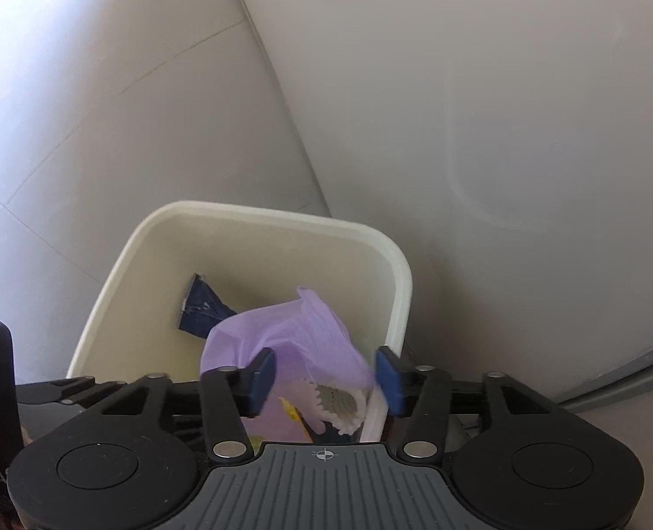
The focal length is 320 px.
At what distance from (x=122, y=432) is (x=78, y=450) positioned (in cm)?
1.2

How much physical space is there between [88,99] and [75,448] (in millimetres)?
351

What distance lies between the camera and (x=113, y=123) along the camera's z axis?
0.272 metres

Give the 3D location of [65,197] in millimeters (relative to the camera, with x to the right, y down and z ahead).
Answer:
(-306, -84, 285)

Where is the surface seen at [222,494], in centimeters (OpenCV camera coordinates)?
(-1.8, 3.8, 4.3)

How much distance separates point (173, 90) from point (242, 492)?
36.7 centimetres

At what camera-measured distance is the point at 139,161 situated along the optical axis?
31.6 cm

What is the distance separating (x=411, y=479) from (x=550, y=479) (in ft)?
0.089

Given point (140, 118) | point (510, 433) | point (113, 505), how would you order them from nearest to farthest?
point (113, 505)
point (510, 433)
point (140, 118)

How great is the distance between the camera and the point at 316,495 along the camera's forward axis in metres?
0.045

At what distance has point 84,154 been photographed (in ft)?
0.894

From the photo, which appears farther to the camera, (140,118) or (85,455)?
(140,118)

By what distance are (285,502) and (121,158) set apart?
0.379 m

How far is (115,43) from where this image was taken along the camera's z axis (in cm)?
21.8

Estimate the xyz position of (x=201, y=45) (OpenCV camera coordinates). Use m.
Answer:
(-0.132, -0.235, 0.269)

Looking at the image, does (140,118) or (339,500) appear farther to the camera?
(140,118)

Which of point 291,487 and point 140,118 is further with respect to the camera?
point 140,118

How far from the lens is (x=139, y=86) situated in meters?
0.265

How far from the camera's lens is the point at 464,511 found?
0.038 meters

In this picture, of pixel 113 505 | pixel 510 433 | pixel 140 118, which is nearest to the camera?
pixel 113 505

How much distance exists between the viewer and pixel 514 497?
1.47 inches

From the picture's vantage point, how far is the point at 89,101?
24.2 centimetres

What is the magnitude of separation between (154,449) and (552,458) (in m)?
0.080
